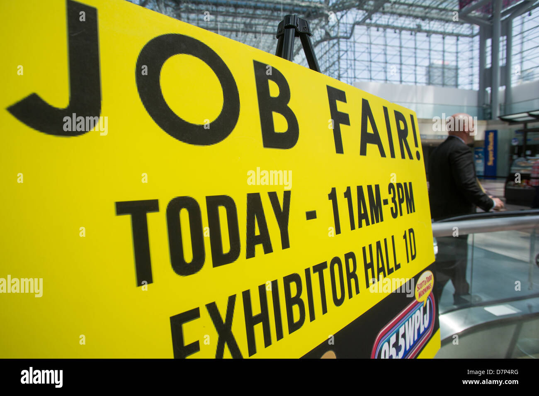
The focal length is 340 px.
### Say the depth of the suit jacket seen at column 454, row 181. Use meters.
2.987 m.

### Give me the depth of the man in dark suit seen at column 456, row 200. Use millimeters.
About 3026 mm.

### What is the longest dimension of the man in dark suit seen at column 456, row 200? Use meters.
Somewhere around 1.689 m.

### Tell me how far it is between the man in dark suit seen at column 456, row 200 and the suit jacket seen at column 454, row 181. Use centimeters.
About 17.9 cm, straight-line.

